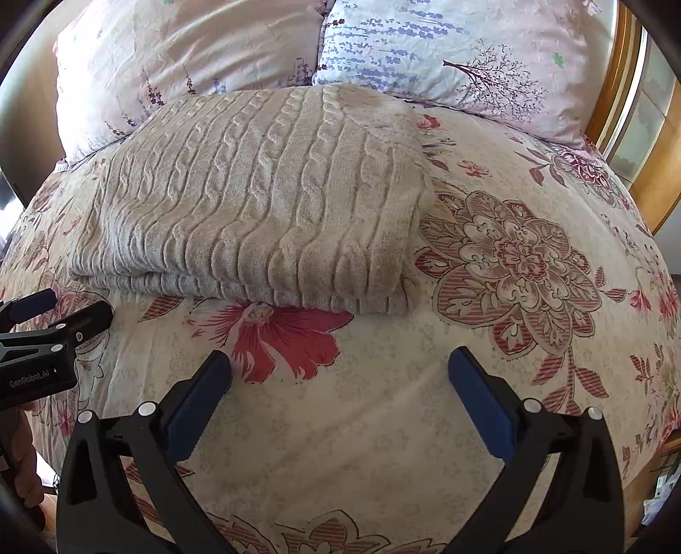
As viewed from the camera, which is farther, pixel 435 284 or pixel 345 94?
pixel 345 94

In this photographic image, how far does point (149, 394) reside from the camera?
103 millimetres

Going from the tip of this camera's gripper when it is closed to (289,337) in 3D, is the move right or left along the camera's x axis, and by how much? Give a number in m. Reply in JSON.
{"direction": "left", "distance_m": 0.025}

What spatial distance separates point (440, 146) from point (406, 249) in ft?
0.58

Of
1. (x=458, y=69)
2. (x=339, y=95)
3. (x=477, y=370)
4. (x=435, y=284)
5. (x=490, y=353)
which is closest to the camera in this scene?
(x=477, y=370)

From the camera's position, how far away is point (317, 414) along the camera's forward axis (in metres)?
0.10

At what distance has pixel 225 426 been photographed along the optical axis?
0.324 feet

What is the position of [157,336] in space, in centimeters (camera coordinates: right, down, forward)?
(-10.4, 3.4, 12.1)

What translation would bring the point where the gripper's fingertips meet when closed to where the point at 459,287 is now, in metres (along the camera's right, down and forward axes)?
(0.065, -0.031, 0.005)

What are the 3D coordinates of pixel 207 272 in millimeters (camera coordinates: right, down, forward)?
(-59, -2, 107)

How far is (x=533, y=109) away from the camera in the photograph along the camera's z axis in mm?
213

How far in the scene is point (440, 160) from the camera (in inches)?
7.91

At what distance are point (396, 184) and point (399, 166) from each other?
0.042 ft

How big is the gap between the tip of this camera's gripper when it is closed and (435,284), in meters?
0.06

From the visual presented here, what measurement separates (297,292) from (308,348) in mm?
27

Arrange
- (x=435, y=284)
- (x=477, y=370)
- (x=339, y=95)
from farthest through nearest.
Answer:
1. (x=339, y=95)
2. (x=435, y=284)
3. (x=477, y=370)

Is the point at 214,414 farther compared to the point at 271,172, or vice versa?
the point at 271,172

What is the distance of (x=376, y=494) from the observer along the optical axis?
83 mm

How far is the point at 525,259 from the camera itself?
143 mm

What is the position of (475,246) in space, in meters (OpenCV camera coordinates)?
(0.085, -0.019, 0.149)

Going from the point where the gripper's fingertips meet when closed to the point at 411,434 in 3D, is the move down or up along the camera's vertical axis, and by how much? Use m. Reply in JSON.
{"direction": "down", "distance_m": 0.032}

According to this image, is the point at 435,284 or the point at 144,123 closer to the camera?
the point at 435,284

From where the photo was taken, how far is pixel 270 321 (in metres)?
0.13

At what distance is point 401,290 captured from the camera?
12.9 centimetres

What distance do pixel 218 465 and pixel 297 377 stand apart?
0.06 meters

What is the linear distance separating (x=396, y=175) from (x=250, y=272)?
0.08 metres

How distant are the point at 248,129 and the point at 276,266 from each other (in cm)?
10.3
